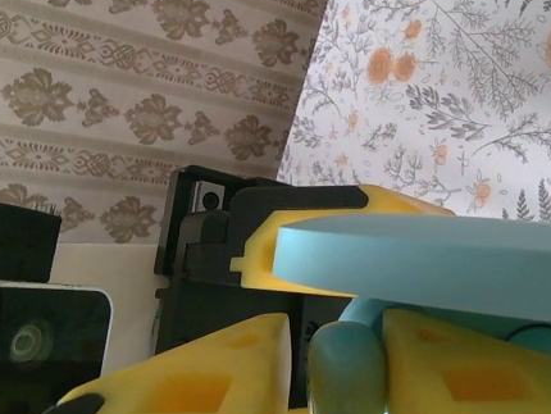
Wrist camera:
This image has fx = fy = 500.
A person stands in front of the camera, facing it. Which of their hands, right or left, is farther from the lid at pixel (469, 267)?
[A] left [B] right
[B]

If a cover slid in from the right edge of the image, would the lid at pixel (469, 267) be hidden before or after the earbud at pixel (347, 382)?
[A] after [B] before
[B]

